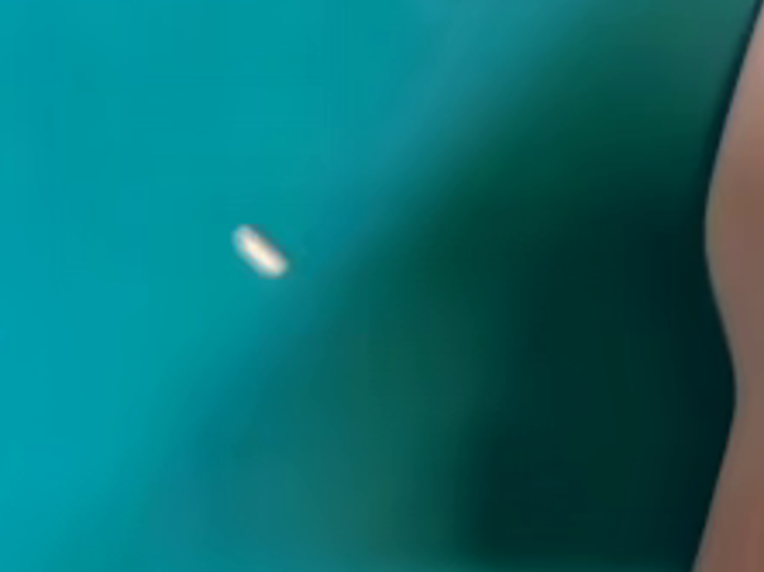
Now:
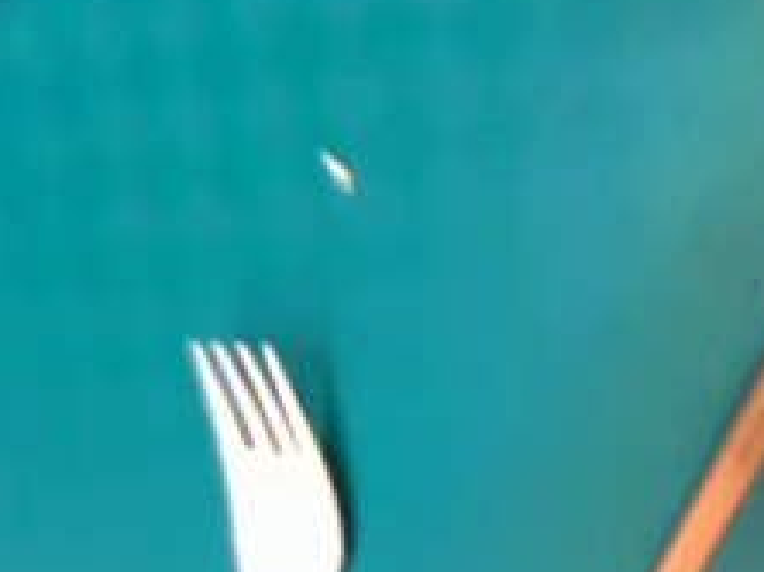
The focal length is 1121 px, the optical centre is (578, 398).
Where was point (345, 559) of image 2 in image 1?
out of view
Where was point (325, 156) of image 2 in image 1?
[236, 234]
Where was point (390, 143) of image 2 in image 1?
[350, 218]
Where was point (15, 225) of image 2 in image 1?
out of view
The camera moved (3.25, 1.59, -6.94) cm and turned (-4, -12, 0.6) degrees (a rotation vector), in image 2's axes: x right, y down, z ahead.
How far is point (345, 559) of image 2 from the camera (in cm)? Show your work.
Match in image 1: out of view, so can't triangulate
Estimated depth ≈ 21.3 cm
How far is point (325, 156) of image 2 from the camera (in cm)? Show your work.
Match in image 1: (236, 234)
Lens distortion: small
With the camera's turn undone = (236, 234) rotated by (4, 12, -0.6) degrees = (476, 163)
Shift in x = 476 − 325 = 151 px
Pixels from centre = 476 − 578 = -102 px
Depth = (focal length × move right − pixels from centre × move ahead) / shift = (1121 × 3.25 − (-102) × (-6.94)) / 151 = (3643.25 − 707.88) / 151 = 2935.37 / 151 = 19.4 cm
